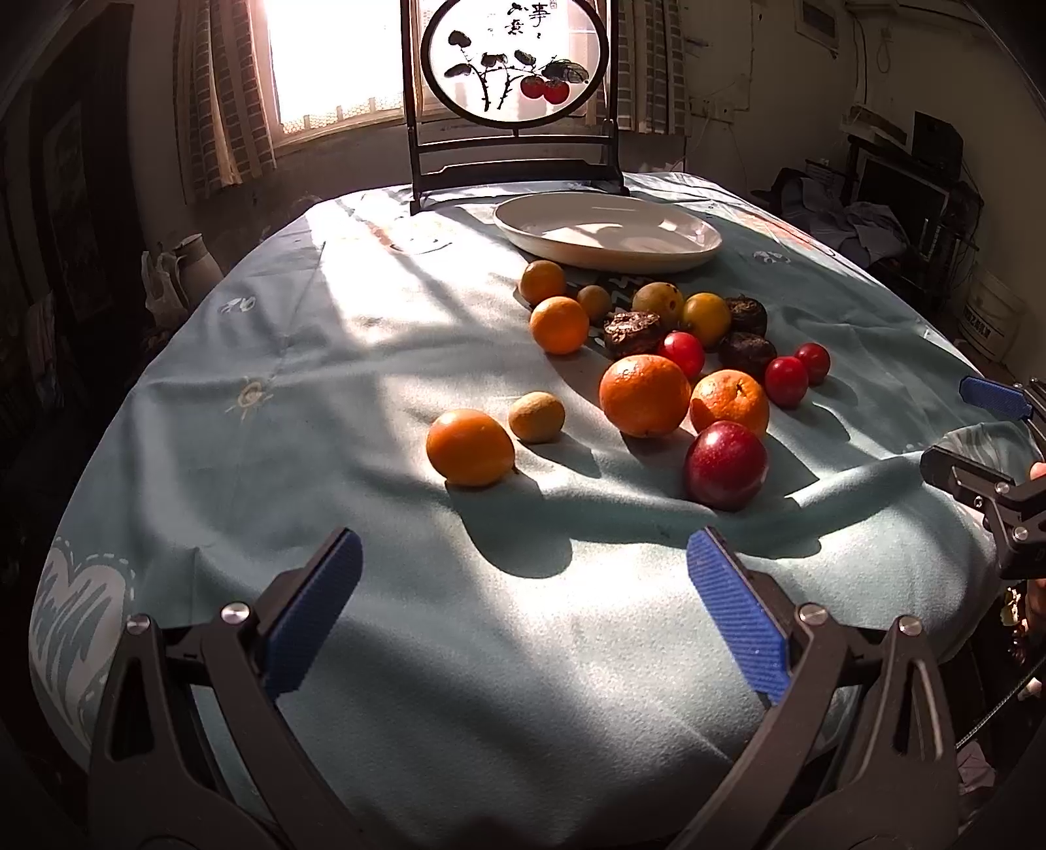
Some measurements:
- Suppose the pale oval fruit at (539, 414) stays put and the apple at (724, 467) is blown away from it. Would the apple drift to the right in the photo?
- yes
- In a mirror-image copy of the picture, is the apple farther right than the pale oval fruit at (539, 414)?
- no
